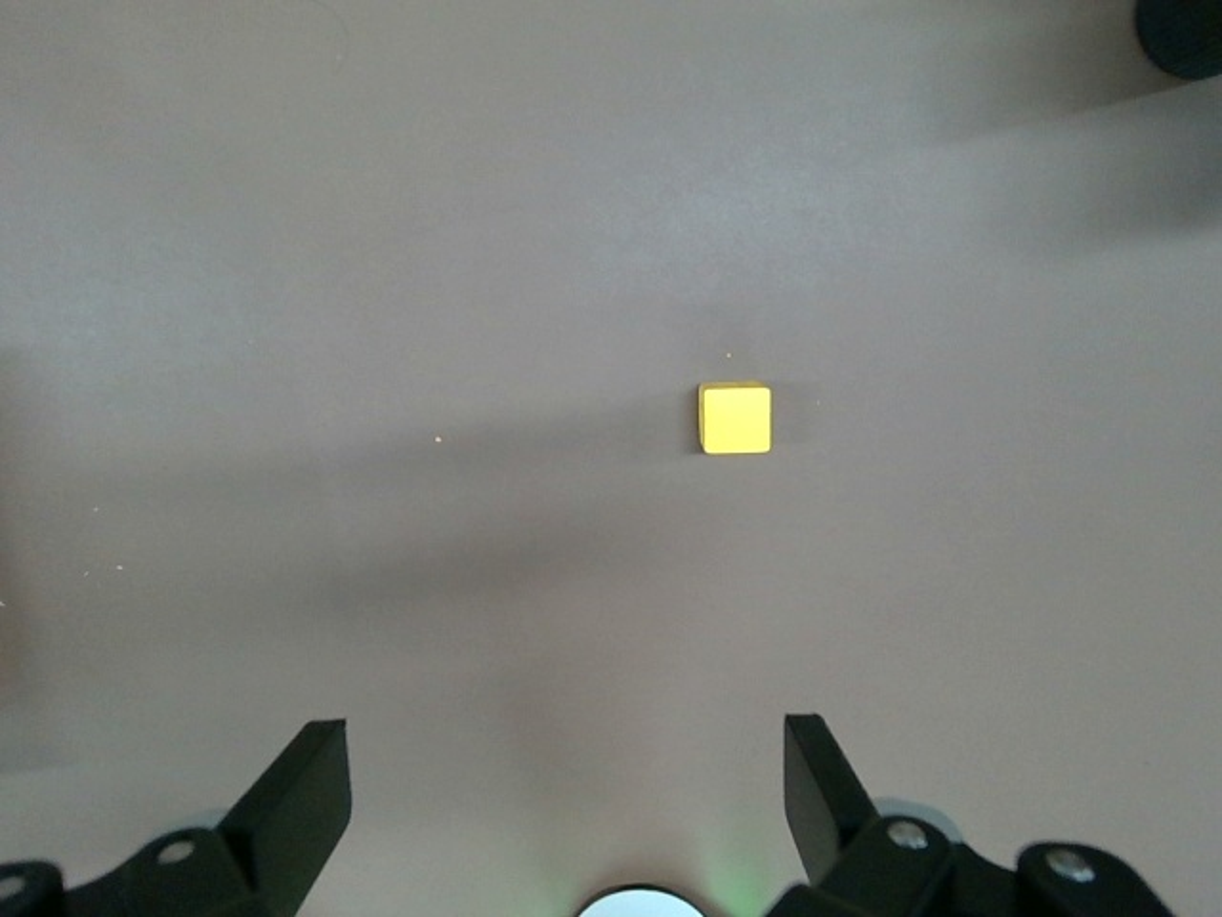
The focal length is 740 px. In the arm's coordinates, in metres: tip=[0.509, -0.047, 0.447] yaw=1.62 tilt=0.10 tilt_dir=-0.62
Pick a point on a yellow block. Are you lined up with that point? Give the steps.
Yellow block: pixel (736, 409)
Spot straight below the gripper: (632, 427)
Offset right in the picture ≈ 0.078 m
Offset up in the picture ≈ 0.020 m
Picture right, in the arm's axes = (cos(yaw), sin(yaw)) = (cos(1.62), sin(1.62)) = (-0.049, 0.999)
Picture up, in the arm's axes = (-sin(yaw), cos(yaw)) = (-0.999, -0.049)
Move = offset right × picture right + offset up × picture up = 0.078 × (-0.049, 0.999) + 0.020 × (-0.999, -0.049) = (-0.024, 0.077) m
New position = tip + move = (0.509, -0.047) + (-0.024, 0.077) = (0.485, 0.030) m
Distance to move = √((-0.024)² + 0.077²) = 0.081 m
Lined up (within 0.02 m)? 0.081 ≥ 0.02, so no
